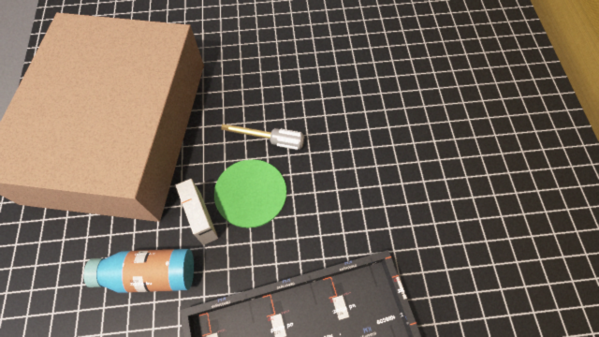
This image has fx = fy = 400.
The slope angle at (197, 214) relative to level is 0°.
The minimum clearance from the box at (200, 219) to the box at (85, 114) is 2.4 centimeters.
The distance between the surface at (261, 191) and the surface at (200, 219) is 8.9 centimeters.
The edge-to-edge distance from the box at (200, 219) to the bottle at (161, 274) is 1.3 centimeters.
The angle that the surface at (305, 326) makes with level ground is 0°.
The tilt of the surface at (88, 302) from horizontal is 0°.
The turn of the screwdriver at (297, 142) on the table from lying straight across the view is 12°.
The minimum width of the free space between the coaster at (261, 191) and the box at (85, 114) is 5.7 centimeters.
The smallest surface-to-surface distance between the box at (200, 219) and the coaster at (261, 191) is 1.2 centimeters.
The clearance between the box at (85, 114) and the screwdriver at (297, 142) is 5.0 centimeters.
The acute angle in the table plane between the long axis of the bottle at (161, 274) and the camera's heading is 88°.
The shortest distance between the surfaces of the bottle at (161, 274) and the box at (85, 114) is 4.0 centimeters.
